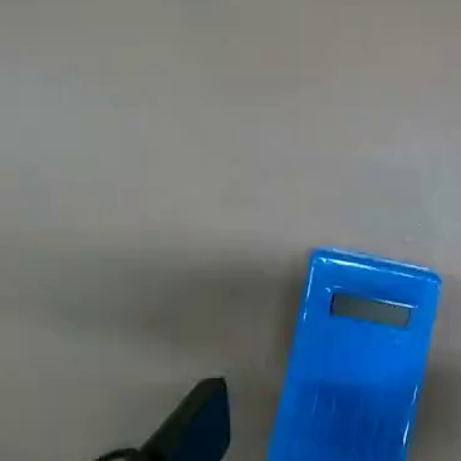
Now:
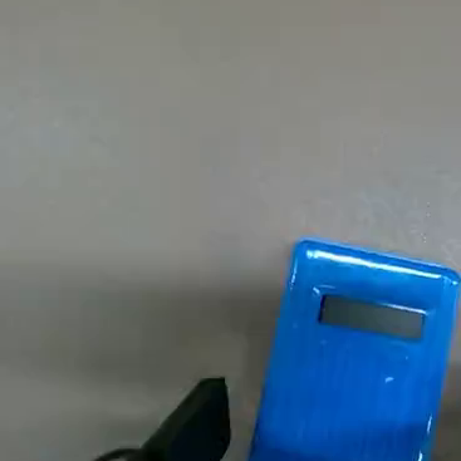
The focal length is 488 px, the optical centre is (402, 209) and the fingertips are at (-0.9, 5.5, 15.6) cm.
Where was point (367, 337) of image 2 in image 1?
[366, 325]
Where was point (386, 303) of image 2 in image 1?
[382, 299]
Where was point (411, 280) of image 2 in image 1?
[402, 281]
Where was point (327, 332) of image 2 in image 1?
[336, 322]
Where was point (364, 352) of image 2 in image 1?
[365, 337]
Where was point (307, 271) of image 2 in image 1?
[320, 275]
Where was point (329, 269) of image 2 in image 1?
[339, 272]
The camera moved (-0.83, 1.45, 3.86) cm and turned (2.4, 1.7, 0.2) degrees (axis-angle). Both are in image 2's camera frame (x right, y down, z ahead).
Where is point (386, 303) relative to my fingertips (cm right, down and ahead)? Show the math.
In image 1: (382, 299)
Lens distortion: small
Without the rotation = (382, 299) rotated by (-2.4, -1.7, -0.2) degrees = (368, 321)
Shift in x = 368 − 386 = -18 px
Pixels from centre = 368 − 402 = -34 px
Depth = (focal length × move right − pixels from centre × move ahead) / shift = (488 × (-0.83) − (-34) × 3.86) / (-18) = (-405.04 − (-131.24)) / (-18) = -273.8 / (-18) = 15.2 cm
Right of the camera = (x − centre x) × depth / focal length = (386 − 402) × 15.2 / 488 = -0.5 cm
Down from the camera = (y − centre y) × depth / focal length = (303 − 209) × 15.2 / 488 = 2.9 cm
Offset = (right, down, depth) − fingertips = (-0.5, 2.9, 15.2) − (-0.9, 5.5, 15.6) = (0.4, -2.6, -0.4) cm
Between the fingers? no
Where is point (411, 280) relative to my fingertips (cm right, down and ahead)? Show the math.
In image 1: (402, 281)
Lens distortion: small
Without the rotation = (402, 281) rotated by (-2.4, -1.7, -0.2) degrees = (388, 302)
Shift in x = 388 − 411 = -23 px
Pixels from centre = 388 − 402 = -14 px
Depth = (focal length × move right − pixels from centre × move ahead) / shift = (488 × (-0.83) − (-14) × 3.86) / (-23) = (-405.04 − (-54.04)) / (-23) = -351 / (-23) = 15.3 cm
Right of the camera = (x − centre x) × depth / focal length = (411 − 402) × 15.3 / 488 = 0.3 cm
Down from the camera = (y − centre y) × depth / focal length = (280 − 209) × 15.3 / 488 = 2.2 cm
Offset = (right, down, depth) − fingertips = (0.3, 2.2, 15.3) − (-0.9, 5.5, 15.6) = (1.2, -3.3, -0.3) cm
Between the fingers? no
